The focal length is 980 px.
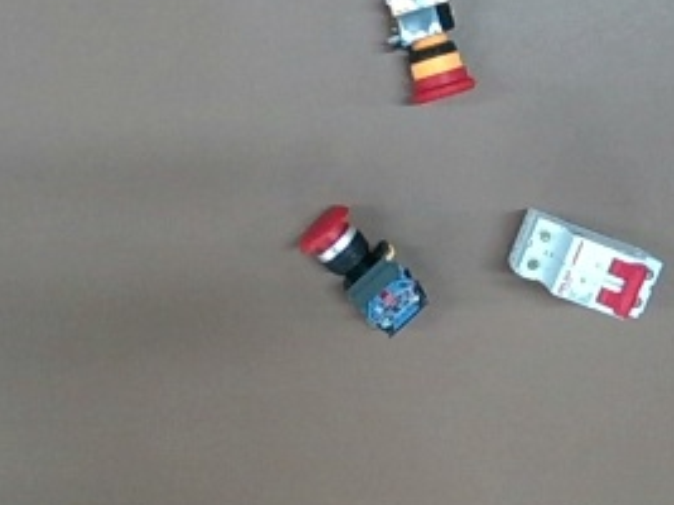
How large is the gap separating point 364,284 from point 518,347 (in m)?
0.111

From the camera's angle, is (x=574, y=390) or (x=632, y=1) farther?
(x=574, y=390)

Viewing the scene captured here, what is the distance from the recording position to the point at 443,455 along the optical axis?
0.633m

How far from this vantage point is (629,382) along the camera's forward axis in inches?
24.42

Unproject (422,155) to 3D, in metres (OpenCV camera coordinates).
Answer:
(0.052, -0.059, 0.592)

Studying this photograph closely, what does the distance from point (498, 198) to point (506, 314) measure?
0.241 ft

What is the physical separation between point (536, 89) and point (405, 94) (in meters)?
0.079

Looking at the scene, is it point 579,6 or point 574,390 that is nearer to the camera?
point 579,6

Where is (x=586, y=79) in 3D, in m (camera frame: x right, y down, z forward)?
(0.150, -0.104, 0.580)

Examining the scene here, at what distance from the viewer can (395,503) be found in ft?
2.102

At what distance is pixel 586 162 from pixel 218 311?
0.244 meters

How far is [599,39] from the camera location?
0.575 m

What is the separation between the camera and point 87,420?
0.631 metres

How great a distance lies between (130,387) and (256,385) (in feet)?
0.263

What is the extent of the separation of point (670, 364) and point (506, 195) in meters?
0.150

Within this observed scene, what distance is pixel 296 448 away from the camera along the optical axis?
633mm

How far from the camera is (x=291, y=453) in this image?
634 millimetres

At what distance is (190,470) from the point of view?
63.8 centimetres

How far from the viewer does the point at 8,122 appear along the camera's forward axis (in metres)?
0.590

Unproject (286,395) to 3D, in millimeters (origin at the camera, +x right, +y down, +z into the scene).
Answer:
(-32, 89, 626)
